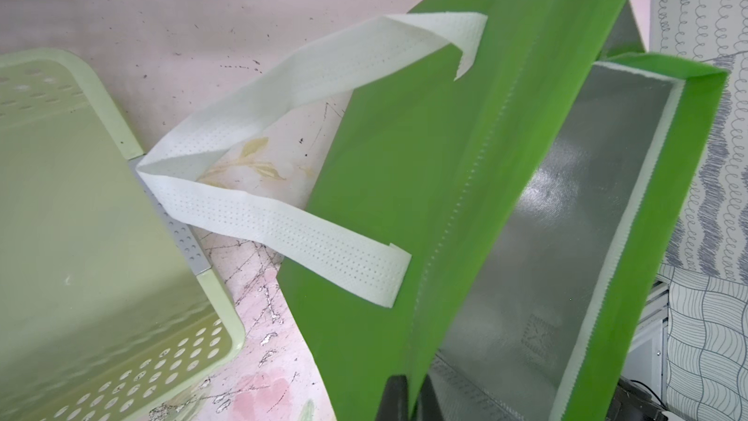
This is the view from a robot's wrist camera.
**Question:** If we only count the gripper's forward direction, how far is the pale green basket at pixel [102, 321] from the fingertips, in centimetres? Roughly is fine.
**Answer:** 14cm.

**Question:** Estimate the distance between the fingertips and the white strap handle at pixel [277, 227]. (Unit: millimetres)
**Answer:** Around 87mm, I'd say.

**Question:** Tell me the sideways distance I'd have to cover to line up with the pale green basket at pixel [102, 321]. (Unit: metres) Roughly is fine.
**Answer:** 0.26m left, roughly.

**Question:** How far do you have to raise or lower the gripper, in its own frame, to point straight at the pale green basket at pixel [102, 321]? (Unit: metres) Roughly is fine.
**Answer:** It's 0.11m down.

